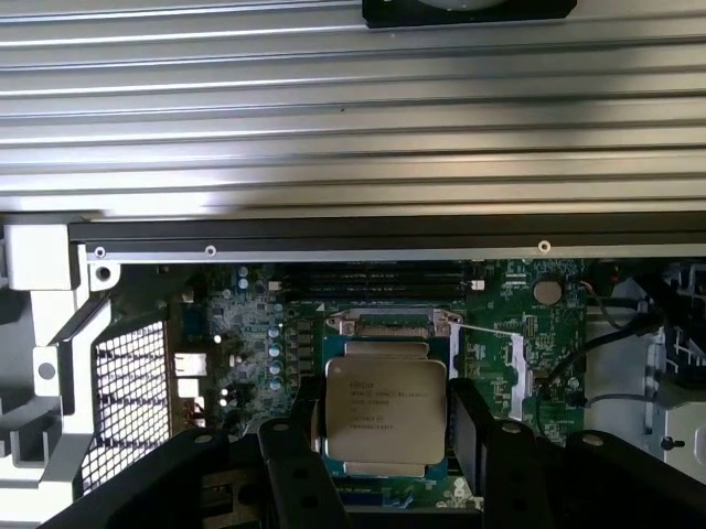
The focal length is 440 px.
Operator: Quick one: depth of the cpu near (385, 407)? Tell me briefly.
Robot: In camera coordinates, the cpu near (385, 407) has a depth of 13.6 cm.
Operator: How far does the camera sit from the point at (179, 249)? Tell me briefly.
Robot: In camera coordinates, the point at (179, 249) has a depth of 18.5 cm.
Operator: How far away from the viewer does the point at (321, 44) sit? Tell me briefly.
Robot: In this image, the depth of the point at (321, 44) is roughly 34.4 cm.
